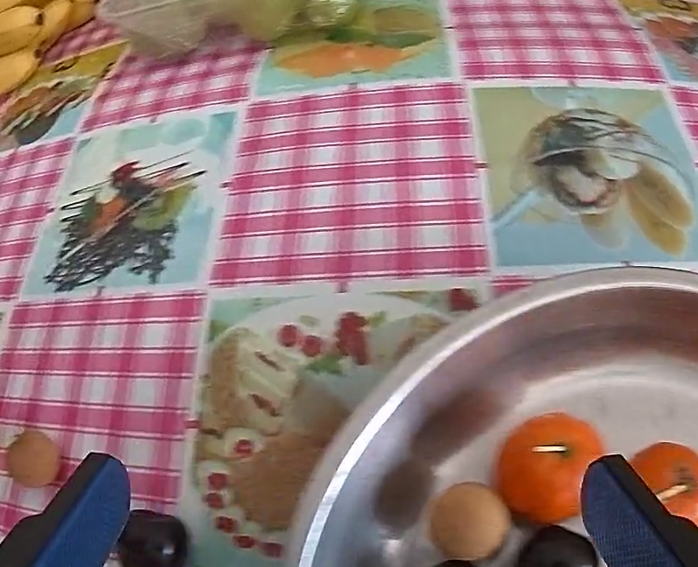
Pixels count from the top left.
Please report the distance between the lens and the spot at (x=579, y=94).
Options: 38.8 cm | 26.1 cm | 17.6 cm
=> 26.1 cm
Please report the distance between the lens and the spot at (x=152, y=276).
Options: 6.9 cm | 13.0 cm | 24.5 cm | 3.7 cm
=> 24.5 cm
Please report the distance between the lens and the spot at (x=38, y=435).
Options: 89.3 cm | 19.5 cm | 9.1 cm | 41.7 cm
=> 19.5 cm
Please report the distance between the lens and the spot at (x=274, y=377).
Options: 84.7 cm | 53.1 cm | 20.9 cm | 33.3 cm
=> 20.9 cm
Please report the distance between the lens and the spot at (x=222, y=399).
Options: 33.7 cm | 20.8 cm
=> 20.8 cm
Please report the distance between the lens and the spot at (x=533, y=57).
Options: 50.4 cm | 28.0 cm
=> 28.0 cm
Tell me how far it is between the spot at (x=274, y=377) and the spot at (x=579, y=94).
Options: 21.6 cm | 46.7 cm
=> 21.6 cm
